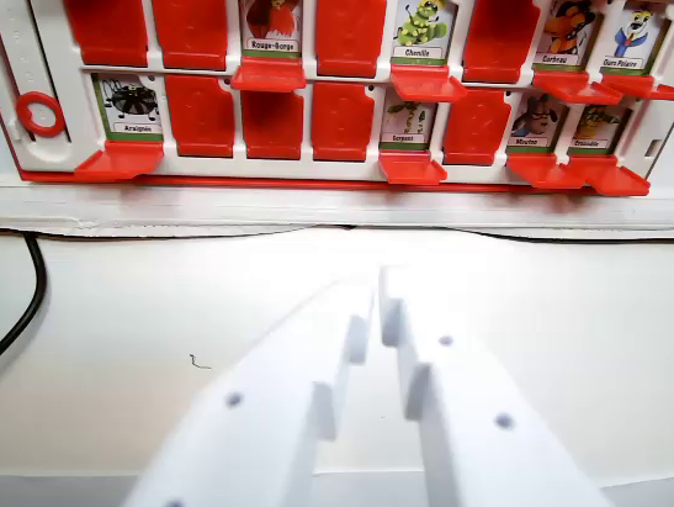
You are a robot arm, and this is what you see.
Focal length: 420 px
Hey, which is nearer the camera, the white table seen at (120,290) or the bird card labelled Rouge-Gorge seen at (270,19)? The bird card labelled Rouge-Gorge is closer.
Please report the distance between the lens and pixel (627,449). It's roughly 229 mm from the lens.
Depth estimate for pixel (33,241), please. Somewhere near 214 mm.
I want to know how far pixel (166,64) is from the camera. Roughly 173 mm.
